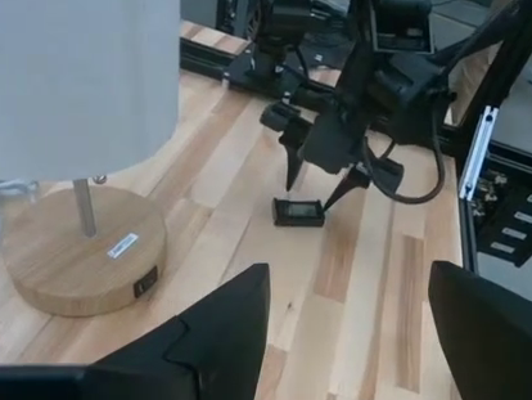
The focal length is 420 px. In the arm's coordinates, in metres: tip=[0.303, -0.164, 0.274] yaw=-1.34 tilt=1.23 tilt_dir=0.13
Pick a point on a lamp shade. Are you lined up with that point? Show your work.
Lamp shade: at (41, 48)
Spot straight below the gripper: below the image
Error right in the image ~ -0.149 m
Error up in the image ~ 0.140 m
Image right, in the arm's axes = (cos(yaw), sin(yaw)) = (cos(-1.34), sin(-1.34)) = (0.229, -0.973)
Image up, in the arm's axes = (-sin(yaw), cos(yaw)) = (0.973, 0.229)
Move = error right * image right + error up * image up = -0.149 * (0.229, -0.973) + 0.140 * (0.973, 0.229) = (0.102, 0.177) m
Goal = tip + move = (0.303, -0.164) + (0.102, 0.177) = (0.405, 0.013) m
Distance to move = sqrt(0.102**2 + 0.177**2) = 0.204 m
Lined up (within 0.02 m)? 0.204 >= 0.02, so no
